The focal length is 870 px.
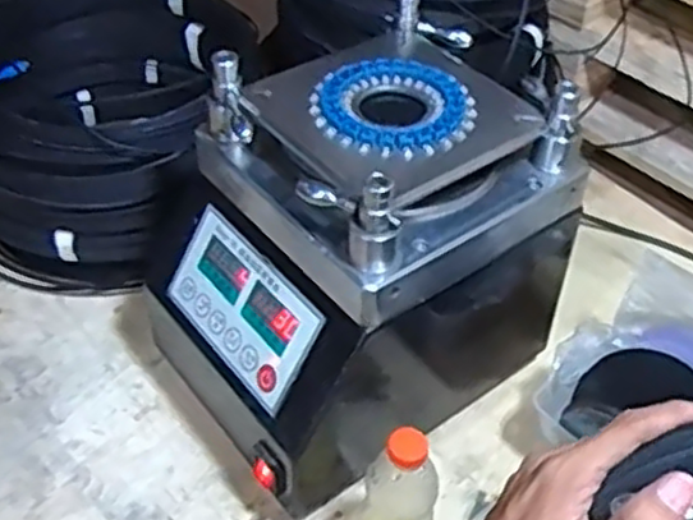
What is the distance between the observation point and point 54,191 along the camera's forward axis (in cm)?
79.8

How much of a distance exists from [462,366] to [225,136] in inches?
12.17

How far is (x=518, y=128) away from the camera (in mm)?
622

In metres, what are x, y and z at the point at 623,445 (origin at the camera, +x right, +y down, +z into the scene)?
(0.137, 0.090, 0.432)

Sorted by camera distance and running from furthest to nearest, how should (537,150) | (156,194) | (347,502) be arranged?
1. (156,194)
2. (347,502)
3. (537,150)

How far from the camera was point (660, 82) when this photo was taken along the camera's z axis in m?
1.091

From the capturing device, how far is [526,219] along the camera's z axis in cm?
63.8

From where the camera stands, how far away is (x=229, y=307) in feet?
2.188

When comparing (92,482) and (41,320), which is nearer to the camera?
(92,482)

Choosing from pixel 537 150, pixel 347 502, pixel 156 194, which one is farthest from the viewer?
pixel 156 194

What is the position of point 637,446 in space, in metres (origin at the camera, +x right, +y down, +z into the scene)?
(0.144, 0.091, 0.431)

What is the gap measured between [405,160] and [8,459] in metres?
0.418

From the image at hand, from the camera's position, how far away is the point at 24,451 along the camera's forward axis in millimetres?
740

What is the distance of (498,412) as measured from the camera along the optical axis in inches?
30.63

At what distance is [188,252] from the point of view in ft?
2.272

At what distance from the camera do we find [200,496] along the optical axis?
0.712 metres

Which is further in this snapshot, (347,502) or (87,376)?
(87,376)

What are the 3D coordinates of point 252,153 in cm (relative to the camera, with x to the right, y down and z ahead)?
(-7.1, -8.2, 65.9)

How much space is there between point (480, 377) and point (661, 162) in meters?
0.467

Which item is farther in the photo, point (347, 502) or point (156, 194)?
point (156, 194)

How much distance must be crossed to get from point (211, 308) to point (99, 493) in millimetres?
180

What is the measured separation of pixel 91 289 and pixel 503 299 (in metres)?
0.401

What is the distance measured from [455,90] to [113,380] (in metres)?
0.400
